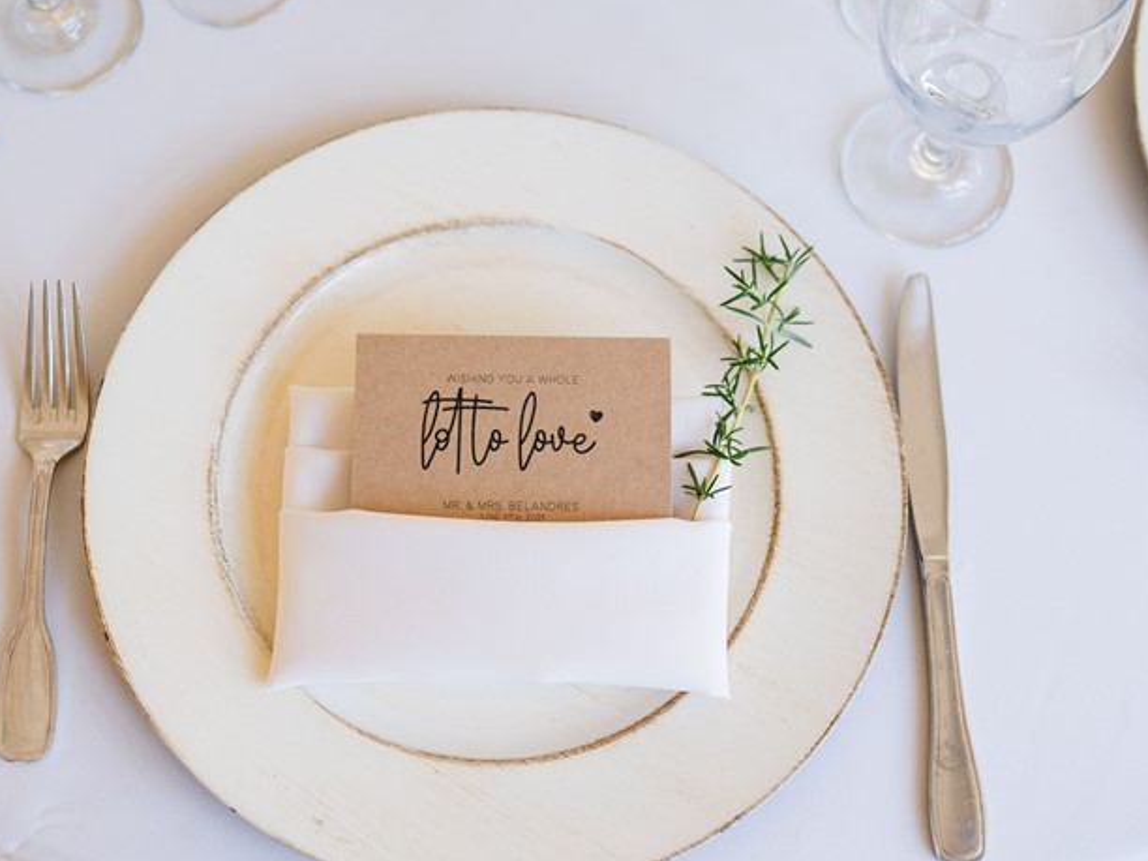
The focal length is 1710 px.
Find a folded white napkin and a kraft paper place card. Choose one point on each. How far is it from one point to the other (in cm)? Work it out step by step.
Folded white napkin: pixel (490, 582), depth ≈ 61.9 cm
Kraft paper place card: pixel (513, 428), depth ≈ 63.3 cm
Offset across the image ≈ 5.5 cm
Depth offset = 63.3 - 61.9 = 1.4 cm
Straight-line distance = √(offset across the image² + depth offset²) = √(5.5² + 1.4²) = 5.7 cm
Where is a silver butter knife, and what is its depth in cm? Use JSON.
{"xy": [936, 584], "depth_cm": 66.1}
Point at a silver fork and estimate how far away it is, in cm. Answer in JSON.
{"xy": [45, 447], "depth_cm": 67.0}
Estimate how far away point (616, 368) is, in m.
0.63
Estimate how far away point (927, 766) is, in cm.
64.3
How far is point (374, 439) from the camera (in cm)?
63.2
